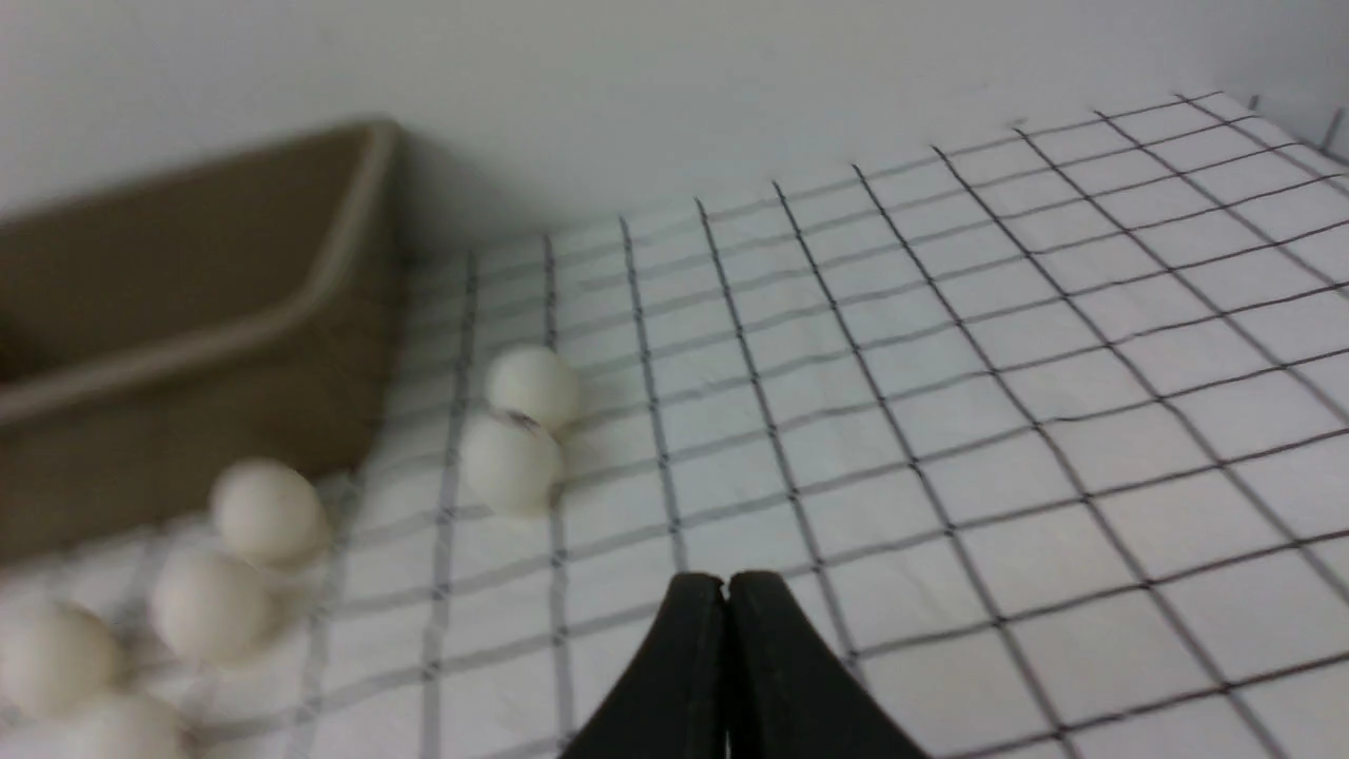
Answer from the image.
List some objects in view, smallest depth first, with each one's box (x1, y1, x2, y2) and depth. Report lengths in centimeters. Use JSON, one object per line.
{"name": "white ball", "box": [150, 551, 275, 665], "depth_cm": 35.4}
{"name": "white ball", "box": [0, 603, 123, 718], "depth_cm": 37.0}
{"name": "white ball", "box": [460, 412, 562, 514], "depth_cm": 37.7}
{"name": "white ball", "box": [210, 460, 328, 566], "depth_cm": 39.2}
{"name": "white ball", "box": [486, 346, 580, 432], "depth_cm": 41.3}
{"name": "brown box", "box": [0, 121, 400, 563], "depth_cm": 58.0}

